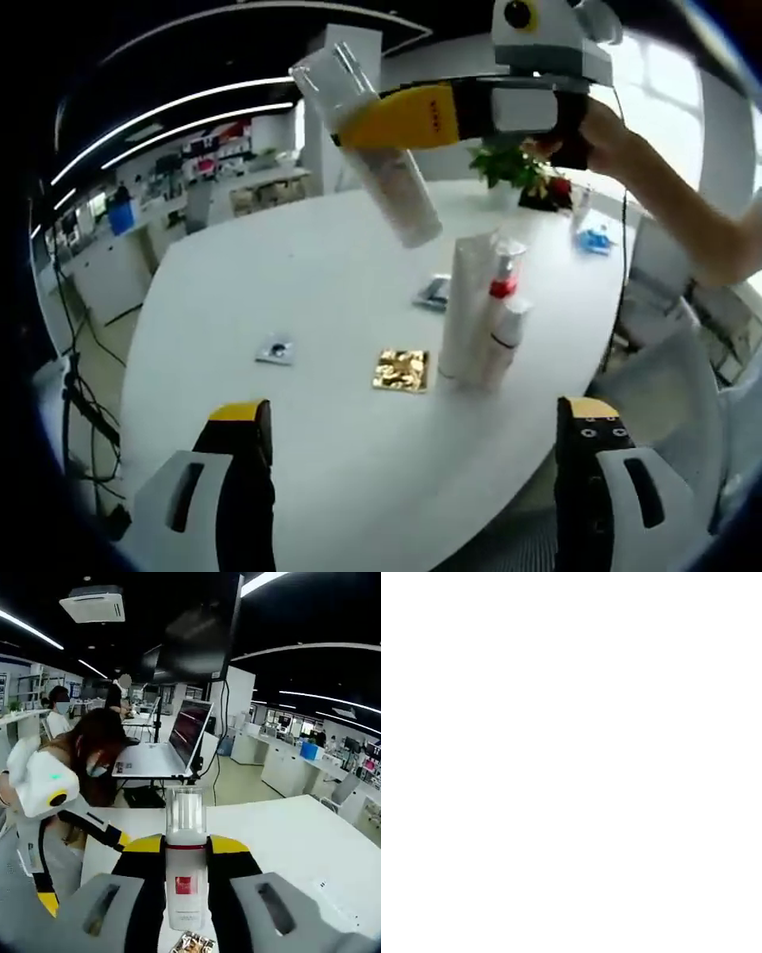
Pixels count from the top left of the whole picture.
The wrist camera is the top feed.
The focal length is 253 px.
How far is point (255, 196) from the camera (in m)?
3.309
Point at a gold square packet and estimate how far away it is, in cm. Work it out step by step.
Pixel: (402, 369)
Edge pixels: (376, 369), (428, 372)
Size in the image = √((428 - 376)² + (372 - 369)²) = 52 px
Real size ≈ 6.4 cm
Distance = focal length · real size / size in the image = 253 · 6.4 / 52 = 31.1 cm
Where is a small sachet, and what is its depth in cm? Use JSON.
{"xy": [275, 351], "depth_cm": 31.2}
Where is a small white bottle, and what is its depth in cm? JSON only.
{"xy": [509, 328], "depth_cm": 22.0}
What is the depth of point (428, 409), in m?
0.256
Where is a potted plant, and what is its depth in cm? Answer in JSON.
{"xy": [518, 167], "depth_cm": 83.1}
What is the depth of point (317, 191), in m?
2.533
